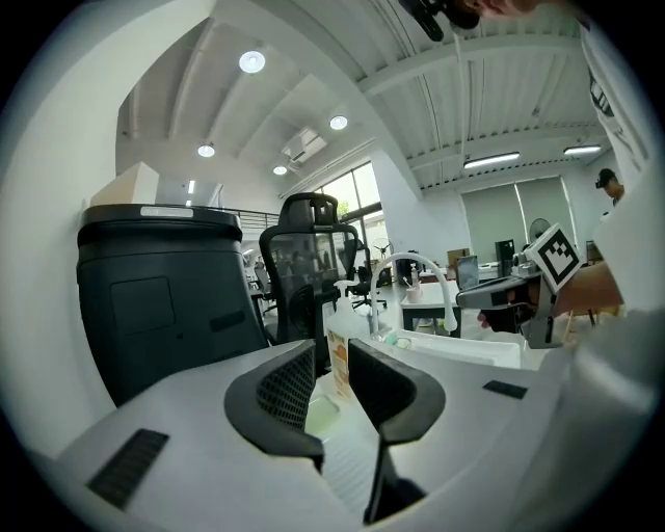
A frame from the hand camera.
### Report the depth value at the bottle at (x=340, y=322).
33.5 centimeters.

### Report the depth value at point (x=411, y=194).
424.5 centimeters.

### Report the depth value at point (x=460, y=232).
369.6 centimeters.

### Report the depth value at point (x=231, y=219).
42.3 centimeters.

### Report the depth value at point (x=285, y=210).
67.2 centimeters.

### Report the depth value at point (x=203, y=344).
33.2 centimeters.

